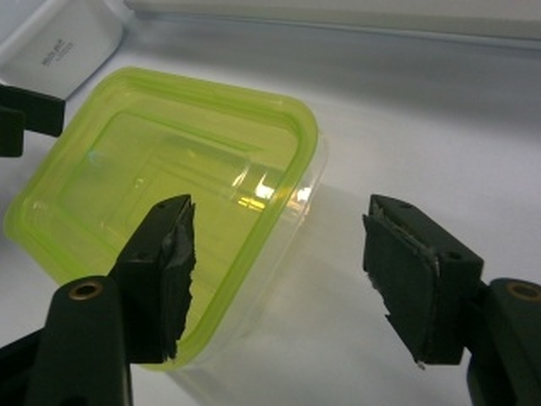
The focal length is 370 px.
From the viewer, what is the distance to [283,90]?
217mm

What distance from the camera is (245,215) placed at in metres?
0.19

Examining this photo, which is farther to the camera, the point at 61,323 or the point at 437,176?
the point at 437,176

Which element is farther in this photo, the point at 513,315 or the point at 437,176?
the point at 437,176

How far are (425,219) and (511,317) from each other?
3.1 cm

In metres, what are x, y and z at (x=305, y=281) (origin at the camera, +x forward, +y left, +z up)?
(0.163, -0.015, -0.035)

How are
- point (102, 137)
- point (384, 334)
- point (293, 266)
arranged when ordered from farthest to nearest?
point (102, 137) → point (293, 266) → point (384, 334)

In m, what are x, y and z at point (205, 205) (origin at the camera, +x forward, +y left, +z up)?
(0.202, 0.036, -0.001)

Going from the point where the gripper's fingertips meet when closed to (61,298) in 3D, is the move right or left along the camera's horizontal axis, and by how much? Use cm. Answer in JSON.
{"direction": "left", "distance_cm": 4.1}

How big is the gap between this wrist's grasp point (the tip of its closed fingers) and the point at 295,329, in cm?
6.4

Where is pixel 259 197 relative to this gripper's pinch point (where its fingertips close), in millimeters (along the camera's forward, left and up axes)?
(76, 8, 9)

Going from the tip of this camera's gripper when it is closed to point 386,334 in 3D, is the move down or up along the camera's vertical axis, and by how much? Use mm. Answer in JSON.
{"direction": "down", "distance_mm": 44}

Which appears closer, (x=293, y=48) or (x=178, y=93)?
(x=178, y=93)

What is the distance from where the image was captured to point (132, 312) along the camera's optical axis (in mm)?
73

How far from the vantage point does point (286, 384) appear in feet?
0.49

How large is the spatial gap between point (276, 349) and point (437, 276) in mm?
100

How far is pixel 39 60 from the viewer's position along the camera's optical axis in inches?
10.97

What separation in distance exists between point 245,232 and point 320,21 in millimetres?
137

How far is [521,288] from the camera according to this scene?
0.07 meters

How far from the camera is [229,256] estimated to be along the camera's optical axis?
183 millimetres

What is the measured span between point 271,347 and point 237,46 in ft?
0.64

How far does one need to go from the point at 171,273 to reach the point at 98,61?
0.30 meters

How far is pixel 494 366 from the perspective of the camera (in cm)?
6.7

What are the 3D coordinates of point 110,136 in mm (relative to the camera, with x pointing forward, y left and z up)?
(205, 91, 38)

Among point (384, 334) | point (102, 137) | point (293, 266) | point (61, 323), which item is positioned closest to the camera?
point (61, 323)

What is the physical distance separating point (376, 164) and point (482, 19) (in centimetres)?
7.9

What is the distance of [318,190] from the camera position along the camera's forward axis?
0.589 feet
